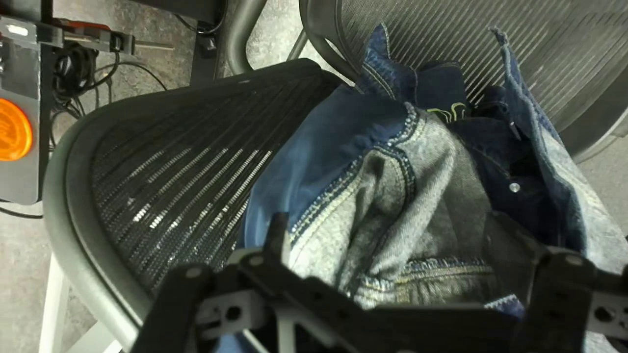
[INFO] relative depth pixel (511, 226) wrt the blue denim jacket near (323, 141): -8.2cm
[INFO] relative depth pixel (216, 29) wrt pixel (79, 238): 80.1cm
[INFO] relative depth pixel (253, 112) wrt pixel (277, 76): -5.2cm
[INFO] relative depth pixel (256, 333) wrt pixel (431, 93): -32.9cm
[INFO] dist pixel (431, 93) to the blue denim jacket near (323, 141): 27.4cm
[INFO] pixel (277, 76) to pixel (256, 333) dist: 32.3cm
